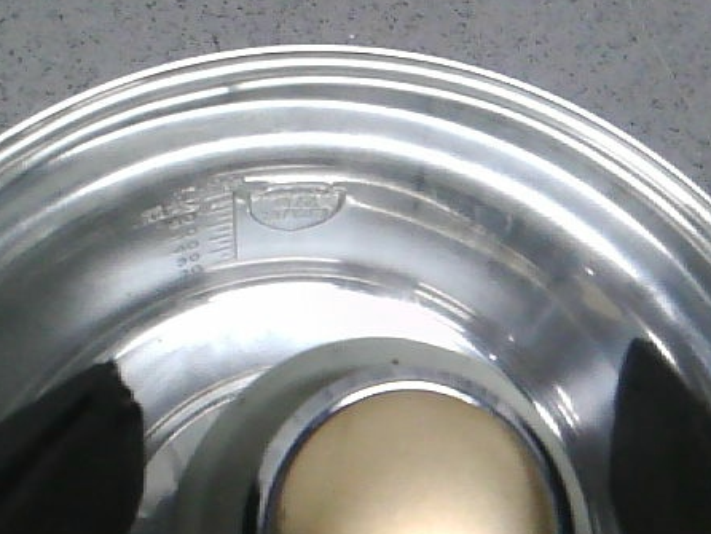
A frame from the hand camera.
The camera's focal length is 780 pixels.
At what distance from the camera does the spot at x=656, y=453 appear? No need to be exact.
Approximately 10cm.
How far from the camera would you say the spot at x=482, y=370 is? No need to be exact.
Approximately 14cm.
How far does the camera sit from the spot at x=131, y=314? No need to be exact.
Approximately 23cm.
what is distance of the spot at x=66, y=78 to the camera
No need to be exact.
Approximately 35cm.
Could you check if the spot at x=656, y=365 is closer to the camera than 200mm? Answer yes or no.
Yes.
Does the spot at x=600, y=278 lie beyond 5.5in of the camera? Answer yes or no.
Yes.
